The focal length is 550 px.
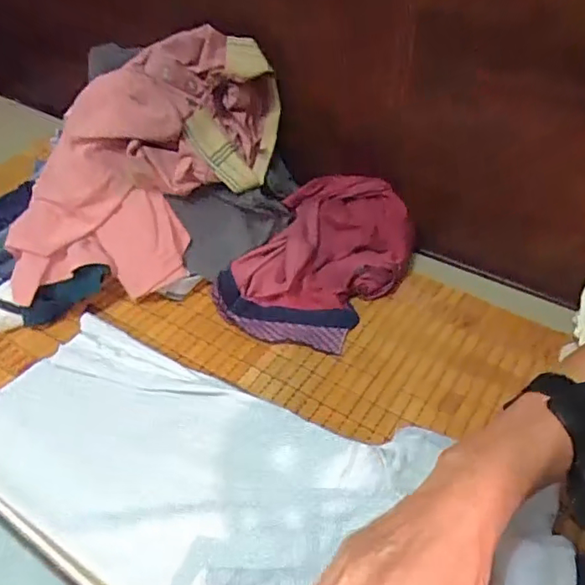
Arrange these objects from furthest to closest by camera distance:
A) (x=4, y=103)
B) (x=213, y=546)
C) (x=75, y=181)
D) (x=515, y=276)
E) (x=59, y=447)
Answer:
(x=4, y=103) > (x=515, y=276) > (x=75, y=181) > (x=59, y=447) > (x=213, y=546)

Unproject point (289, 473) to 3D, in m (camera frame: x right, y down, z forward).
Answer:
(-0.003, 0.179, 0.540)

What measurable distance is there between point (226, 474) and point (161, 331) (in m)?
0.226

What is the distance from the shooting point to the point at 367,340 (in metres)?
0.691

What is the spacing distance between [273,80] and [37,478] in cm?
57.0

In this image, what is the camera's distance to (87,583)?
0.491m

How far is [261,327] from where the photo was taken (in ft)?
2.301

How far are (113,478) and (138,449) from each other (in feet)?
0.123

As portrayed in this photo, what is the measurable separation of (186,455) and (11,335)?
0.293m

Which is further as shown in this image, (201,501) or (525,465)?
(201,501)

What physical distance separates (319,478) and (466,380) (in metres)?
0.221

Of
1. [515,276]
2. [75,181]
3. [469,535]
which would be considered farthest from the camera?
[515,276]

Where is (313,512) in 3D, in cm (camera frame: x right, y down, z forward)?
(2.0, 20.4, 50.8)

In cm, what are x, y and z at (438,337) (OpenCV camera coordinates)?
(18.6, 5.7, 69.6)

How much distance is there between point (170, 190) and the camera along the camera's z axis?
719 mm

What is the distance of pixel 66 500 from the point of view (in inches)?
20.66

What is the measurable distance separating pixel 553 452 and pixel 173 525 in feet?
1.131

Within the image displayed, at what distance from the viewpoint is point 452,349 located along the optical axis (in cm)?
67.7

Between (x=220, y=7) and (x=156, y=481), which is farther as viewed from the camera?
(x=220, y=7)

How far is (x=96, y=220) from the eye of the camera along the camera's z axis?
702mm

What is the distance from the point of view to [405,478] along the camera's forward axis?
1.707ft

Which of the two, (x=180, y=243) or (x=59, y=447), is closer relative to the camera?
(x=59, y=447)

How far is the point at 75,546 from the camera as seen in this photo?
498 mm
